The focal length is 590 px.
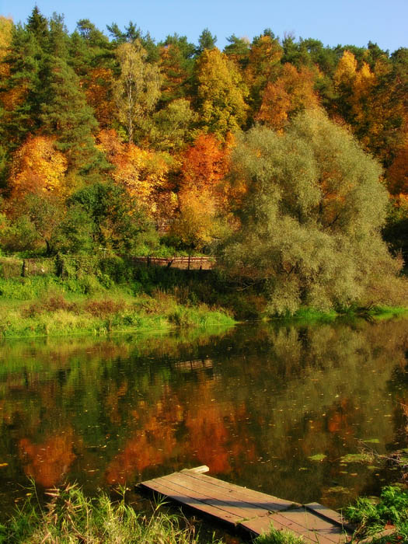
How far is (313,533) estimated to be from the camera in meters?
6.61

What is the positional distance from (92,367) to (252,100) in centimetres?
4542

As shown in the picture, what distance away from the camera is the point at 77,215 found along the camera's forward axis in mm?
31750

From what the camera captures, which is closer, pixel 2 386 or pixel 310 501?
pixel 310 501

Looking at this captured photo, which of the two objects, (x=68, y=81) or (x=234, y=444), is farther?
(x=68, y=81)

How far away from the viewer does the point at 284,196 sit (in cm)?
3005

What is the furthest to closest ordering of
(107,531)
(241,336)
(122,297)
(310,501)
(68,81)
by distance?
(68,81) > (122,297) > (241,336) > (310,501) > (107,531)

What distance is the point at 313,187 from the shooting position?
29.4 meters

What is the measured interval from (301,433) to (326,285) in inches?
703

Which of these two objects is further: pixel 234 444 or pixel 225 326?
pixel 225 326

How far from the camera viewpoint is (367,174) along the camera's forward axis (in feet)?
96.9

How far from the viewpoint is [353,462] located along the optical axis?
30.3 feet

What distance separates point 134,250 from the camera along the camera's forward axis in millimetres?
33812

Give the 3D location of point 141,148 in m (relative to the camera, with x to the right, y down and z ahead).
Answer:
(-5.57, -10.96, 52.12)

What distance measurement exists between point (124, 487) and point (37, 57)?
4866 cm

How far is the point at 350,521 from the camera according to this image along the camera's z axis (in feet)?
22.7

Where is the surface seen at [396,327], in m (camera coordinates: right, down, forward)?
(8.57, 2.47, 26.20)

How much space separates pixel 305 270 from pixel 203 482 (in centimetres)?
2036

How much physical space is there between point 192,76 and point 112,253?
32.5 m

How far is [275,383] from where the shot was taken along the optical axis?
613 inches

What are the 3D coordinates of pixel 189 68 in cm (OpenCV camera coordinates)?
(-157, -2167, 6284)

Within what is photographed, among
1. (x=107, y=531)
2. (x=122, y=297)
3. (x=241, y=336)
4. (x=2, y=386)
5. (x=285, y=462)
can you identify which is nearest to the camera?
(x=107, y=531)

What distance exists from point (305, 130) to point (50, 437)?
76.2ft
